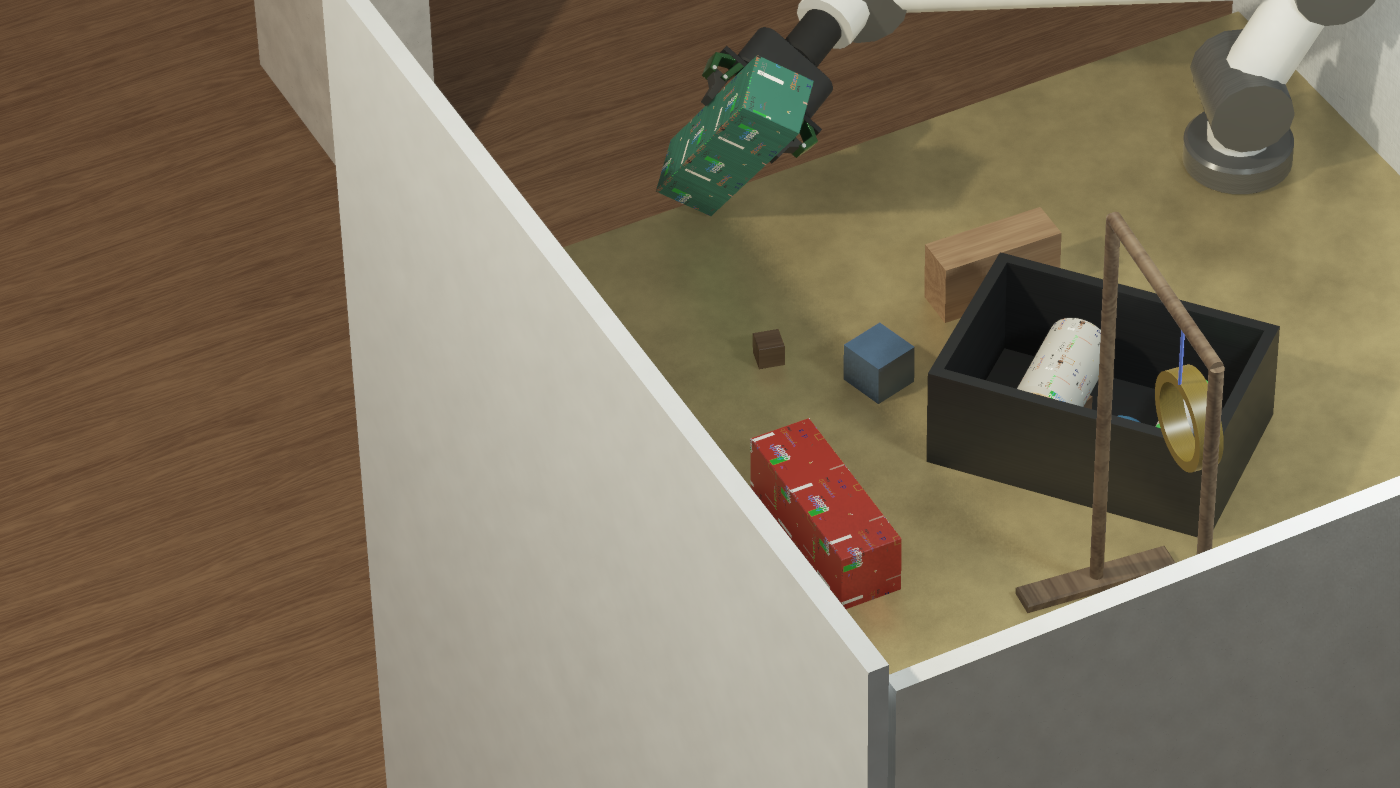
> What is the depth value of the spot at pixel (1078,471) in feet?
Estimated at 17.0 ft.
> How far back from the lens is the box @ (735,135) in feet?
The depth is 17.7 ft.
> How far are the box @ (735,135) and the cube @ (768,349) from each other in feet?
That's roughly 0.7 ft.
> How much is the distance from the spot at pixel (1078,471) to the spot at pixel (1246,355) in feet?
About 0.7 ft, straight-line.
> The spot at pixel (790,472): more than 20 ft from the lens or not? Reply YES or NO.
NO.
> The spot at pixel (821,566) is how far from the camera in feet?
Somewhere near 16.8 ft.
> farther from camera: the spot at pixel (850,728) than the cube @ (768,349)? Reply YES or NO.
NO.
